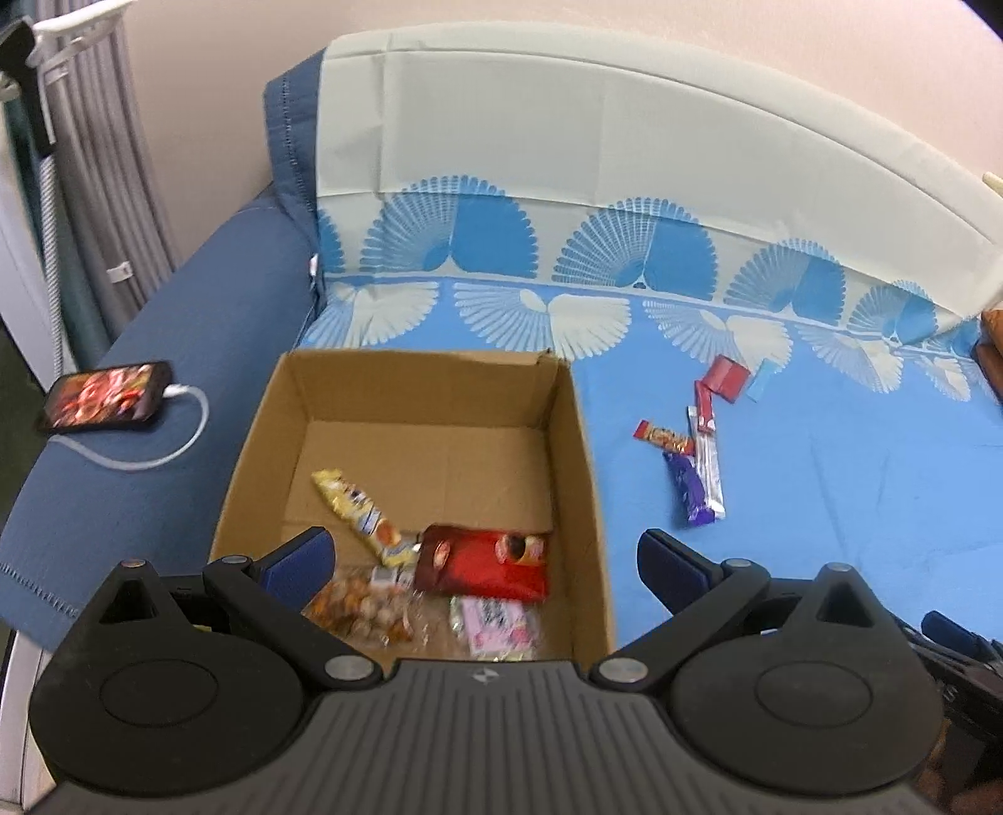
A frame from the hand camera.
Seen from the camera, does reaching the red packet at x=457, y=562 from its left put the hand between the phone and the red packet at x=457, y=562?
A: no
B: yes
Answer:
B
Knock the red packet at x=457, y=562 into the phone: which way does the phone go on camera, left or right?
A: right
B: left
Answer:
B
